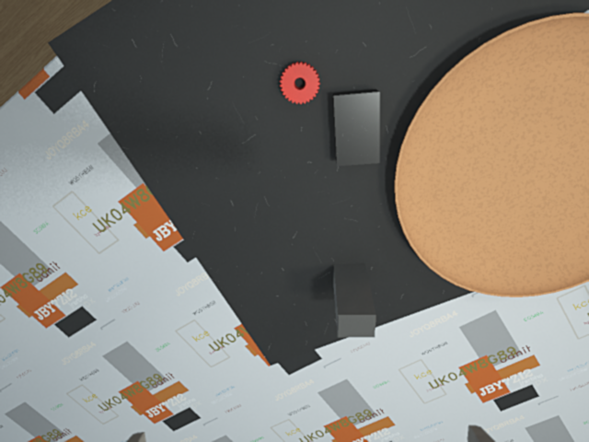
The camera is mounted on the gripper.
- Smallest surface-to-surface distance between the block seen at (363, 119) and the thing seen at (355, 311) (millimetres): 120 mm
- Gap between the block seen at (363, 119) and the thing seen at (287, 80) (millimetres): 14 mm
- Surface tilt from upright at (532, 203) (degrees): 90°
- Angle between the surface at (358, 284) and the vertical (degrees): 0°
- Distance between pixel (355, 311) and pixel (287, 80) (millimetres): 219 mm
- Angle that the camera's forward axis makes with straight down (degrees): 25°
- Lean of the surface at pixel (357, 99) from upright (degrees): 90°
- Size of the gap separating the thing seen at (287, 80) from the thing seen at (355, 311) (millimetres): 180 mm
